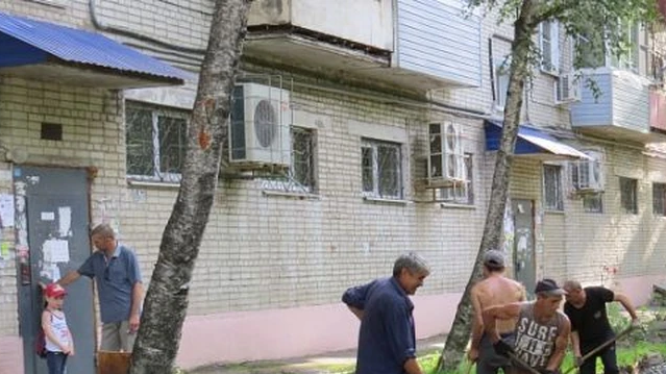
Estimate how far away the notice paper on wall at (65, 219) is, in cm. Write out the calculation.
Edges: (64, 206), (64, 236)
Actual size ≈ 32.6 cm
Apparent size = 236 - 206 = 30 px
Focal length ≈ 1190 px
Depth = focal length * actual size / apparent size = 1190 * 32.6 / 30 = 1293.1 cm
